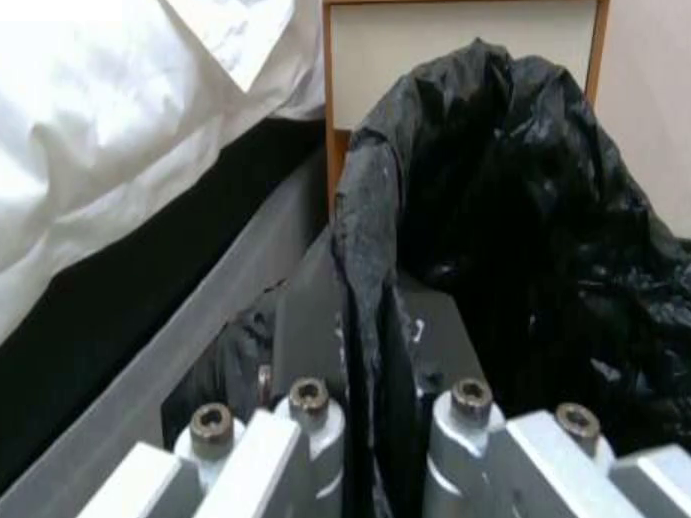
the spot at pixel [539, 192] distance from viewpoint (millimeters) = 225
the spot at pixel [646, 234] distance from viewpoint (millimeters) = 243
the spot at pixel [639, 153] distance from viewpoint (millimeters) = 996
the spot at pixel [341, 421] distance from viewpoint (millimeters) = 90
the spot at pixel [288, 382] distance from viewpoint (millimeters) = 94
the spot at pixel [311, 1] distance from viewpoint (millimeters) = 589
